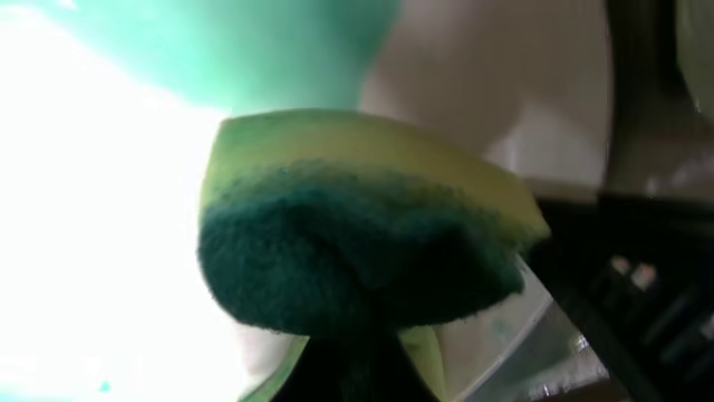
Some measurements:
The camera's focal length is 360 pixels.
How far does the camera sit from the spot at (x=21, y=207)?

2.7 inches

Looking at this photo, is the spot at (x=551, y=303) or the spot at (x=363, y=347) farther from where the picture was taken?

The spot at (x=551, y=303)

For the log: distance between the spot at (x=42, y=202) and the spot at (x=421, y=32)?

3.2 inches

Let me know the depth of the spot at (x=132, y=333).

3.5 inches

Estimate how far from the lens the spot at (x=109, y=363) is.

3.6 inches

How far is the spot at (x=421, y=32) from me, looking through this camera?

2.9 inches

